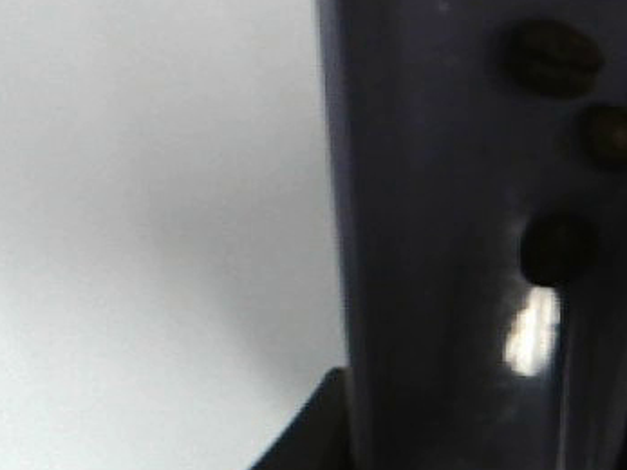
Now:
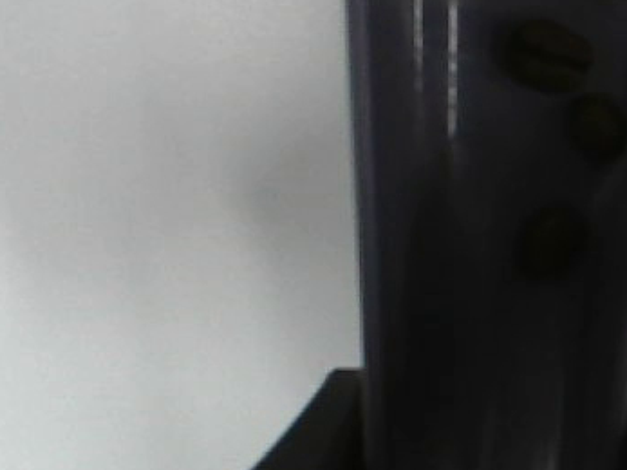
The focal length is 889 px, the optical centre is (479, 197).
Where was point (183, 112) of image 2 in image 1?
[119, 189]
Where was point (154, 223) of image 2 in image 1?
[144, 320]
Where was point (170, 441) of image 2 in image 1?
out of view
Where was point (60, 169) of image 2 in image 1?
[22, 279]
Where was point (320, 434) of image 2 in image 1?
on the gripper
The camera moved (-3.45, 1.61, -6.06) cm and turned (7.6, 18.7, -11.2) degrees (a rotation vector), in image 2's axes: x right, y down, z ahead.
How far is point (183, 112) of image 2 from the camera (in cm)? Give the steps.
Same point in image 1: (119, 189)
Lens distortion: small
Corrected for the turn = (119, 189) rotated by (-7.6, -18.7, 11.2) degrees = (-288, 200)
Disparity in x = -288 − 183 = -471 px
Pixels from centre = -288 − 479 = -767 px
Depth = (focal length × move right − pixels from centre × move ahead) ÷ disparity = (889 × (-3.45) − (-767) × (-6.06)) ÷ (-471) = (-3067.05 − 4648.02) ÷ (-471) = -7715.07 ÷ (-471) = 16.4 cm
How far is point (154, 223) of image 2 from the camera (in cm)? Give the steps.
Same point in image 1: (144, 320)
Lens distortion: small
Corrected for the turn = (144, 320) rotated by (-7.6, -18.7, 11.2) degrees = (-301, 366)
Disparity in x = -301 − 154 = -455 px
Pixels from centre = -301 − 479 = -780 px
Depth = (focal length × move right − pixels from centre × move ahead) ÷ disparity = (889 × (-3.45) − (-780) × (-6.06)) ÷ (-455) = (-3067.05 − 4726.8) ÷ (-455) = -7793.85 ÷ (-455) = 17.1 cm
